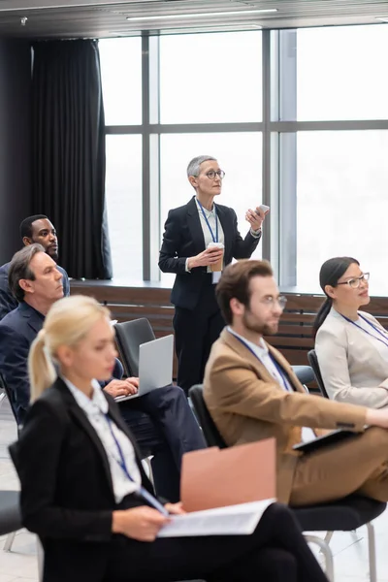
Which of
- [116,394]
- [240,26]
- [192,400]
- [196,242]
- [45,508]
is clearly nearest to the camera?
[45,508]

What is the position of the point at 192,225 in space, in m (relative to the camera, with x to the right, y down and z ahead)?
(-0.01, -0.38, 8.68)

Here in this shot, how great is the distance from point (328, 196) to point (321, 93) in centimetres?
87

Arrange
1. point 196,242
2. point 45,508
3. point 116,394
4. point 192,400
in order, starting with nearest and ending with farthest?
point 45,508
point 192,400
point 116,394
point 196,242

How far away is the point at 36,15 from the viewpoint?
1137cm

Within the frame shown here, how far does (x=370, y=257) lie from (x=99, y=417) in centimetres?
909

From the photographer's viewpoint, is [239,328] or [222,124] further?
[222,124]

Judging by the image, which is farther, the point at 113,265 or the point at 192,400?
the point at 113,265

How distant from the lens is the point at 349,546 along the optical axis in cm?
630

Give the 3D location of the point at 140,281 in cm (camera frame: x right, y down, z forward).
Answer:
(-47, -8, 1322)

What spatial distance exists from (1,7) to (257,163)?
9.29 ft

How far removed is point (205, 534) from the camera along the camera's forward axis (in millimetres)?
3627

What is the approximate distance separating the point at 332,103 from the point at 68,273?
2877 millimetres

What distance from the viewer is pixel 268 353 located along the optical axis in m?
4.72

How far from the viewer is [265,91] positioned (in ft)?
41.5

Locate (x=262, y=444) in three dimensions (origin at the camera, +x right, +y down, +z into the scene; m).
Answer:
(0.16, 0.37, 3.56)

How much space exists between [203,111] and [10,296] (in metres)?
5.58

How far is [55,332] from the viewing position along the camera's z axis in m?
3.54

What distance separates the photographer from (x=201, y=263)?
27.0 feet

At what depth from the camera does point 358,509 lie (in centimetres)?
448

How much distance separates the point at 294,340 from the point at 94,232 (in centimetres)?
261

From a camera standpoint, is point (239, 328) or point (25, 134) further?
point (25, 134)

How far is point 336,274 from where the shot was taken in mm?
5996
